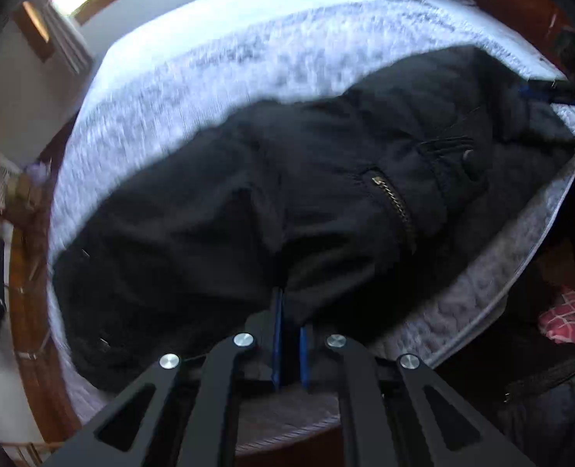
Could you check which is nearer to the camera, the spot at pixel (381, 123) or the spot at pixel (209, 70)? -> The spot at pixel (381, 123).
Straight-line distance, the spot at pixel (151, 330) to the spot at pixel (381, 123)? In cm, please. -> 25.6 centimeters.
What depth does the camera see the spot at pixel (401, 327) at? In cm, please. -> 16.2 centimeters.
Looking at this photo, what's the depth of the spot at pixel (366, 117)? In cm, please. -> 18.3 centimeters.
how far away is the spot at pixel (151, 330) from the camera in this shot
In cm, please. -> 15.6 centimeters.
